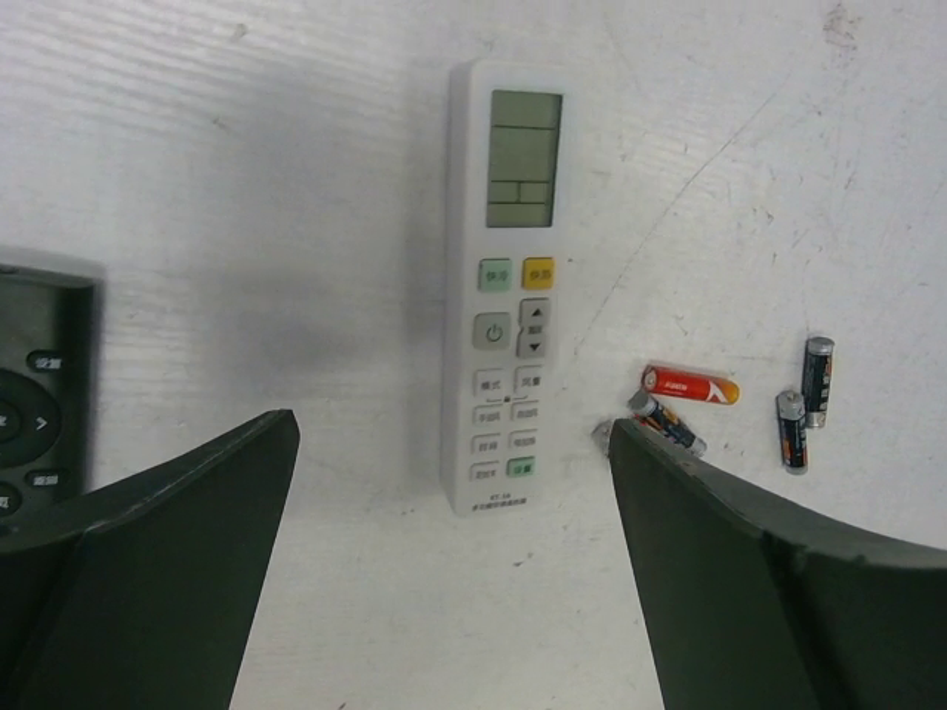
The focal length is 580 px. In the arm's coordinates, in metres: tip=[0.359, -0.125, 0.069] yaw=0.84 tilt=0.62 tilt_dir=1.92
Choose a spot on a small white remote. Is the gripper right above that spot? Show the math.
Small white remote: at (511, 110)
Where the gripper would land: (406, 359)
Error right in the image ≈ 0.028 m
Error up in the image ≈ 0.079 m
Image right, in the arm's axes = (cos(yaw), sin(yaw)) = (cos(0.84), sin(0.84)) = (0.667, 0.745)
Image up, in the arm's axes = (-sin(yaw), cos(yaw)) = (-0.745, 0.667)
Move = error right * image right + error up * image up = 0.028 * (0.667, 0.745) + 0.079 * (-0.745, 0.667) = (-0.040, 0.074) m
New position = tip + move = (0.359, -0.125) + (-0.040, 0.074) = (0.319, -0.051) m
Length of the move = sqrt((-0.040)^2 + 0.074^2) = 0.084 m
Lined up (within 0.02 m)? 0.084 >= 0.02, so no
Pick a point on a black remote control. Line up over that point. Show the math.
Black remote control: at (48, 306)
Where the gripper would land: (406, 359)
Error right in the image ≈ -0.097 m
Error up in the image ≈ 0.030 m
Image right, in the arm's axes = (cos(yaw), sin(yaw)) = (cos(0.84), sin(0.84)) = (0.667, 0.745)
Image up, in the arm's axes = (-sin(yaw), cos(yaw)) = (-0.745, 0.667)
Move = error right * image right + error up * image up = -0.097 * (0.667, 0.745) + 0.030 * (-0.745, 0.667) = (-0.087, -0.052) m
New position = tip + move = (0.359, -0.125) + (-0.087, -0.052) = (0.272, -0.177) m
Length of the move = sqrt((-0.087)^2 + (-0.052)^2) = 0.101 m
Lined up before the move (within 0.02 m)? 0.101 >= 0.02, so no
